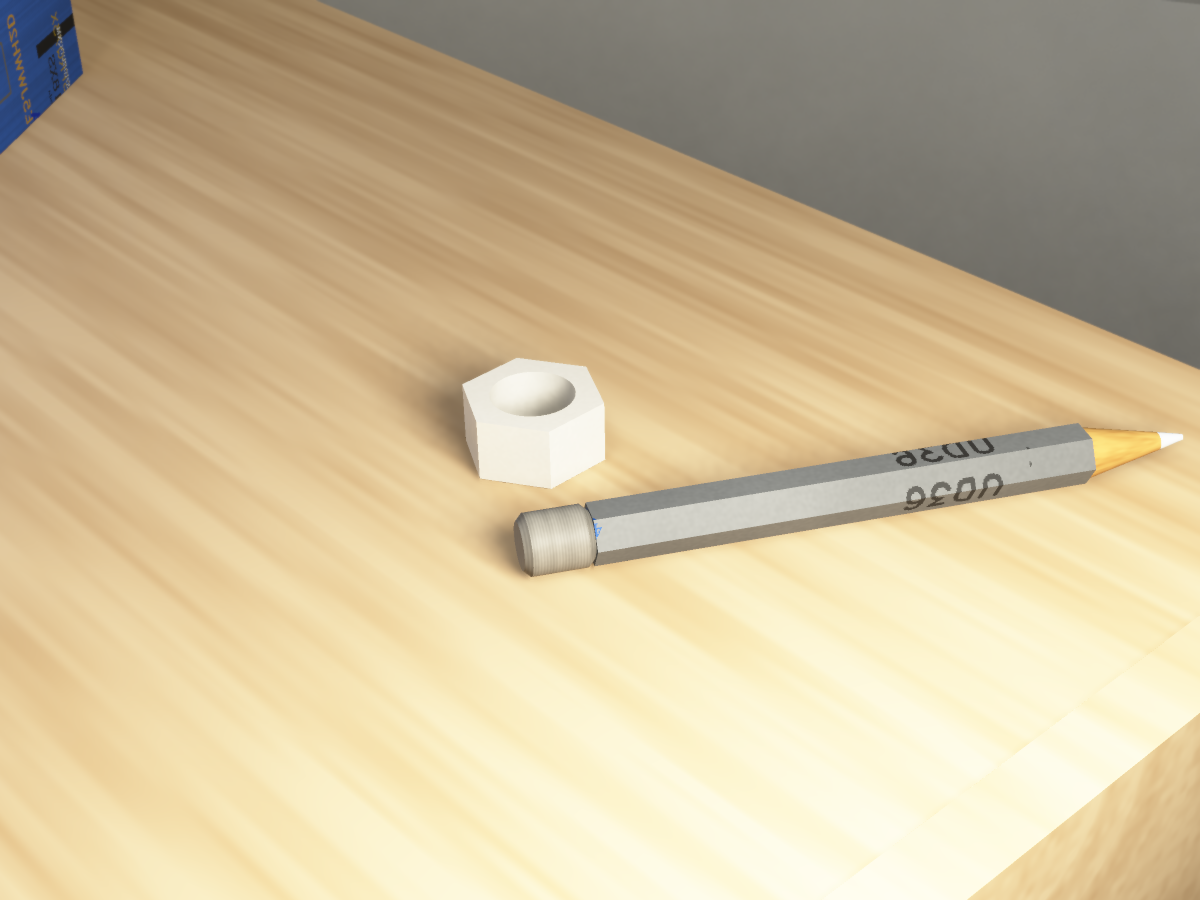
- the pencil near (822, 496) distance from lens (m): 0.268
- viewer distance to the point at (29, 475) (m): 0.288
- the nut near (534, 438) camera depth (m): 0.278
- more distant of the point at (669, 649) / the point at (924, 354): point at (924, 354)
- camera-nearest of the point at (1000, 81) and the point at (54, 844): point at (54, 844)
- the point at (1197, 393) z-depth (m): 0.302
